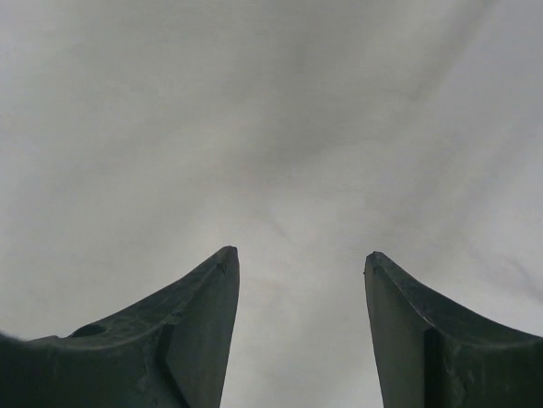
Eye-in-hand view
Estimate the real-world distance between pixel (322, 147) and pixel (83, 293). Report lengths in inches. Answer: 6.7in
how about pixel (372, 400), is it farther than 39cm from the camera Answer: no
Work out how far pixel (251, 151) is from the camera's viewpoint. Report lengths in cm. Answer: 21.8cm
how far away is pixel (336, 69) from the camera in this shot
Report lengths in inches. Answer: 7.9in
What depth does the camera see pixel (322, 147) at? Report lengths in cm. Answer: 21.7cm
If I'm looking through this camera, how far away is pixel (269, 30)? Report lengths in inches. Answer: 7.7in
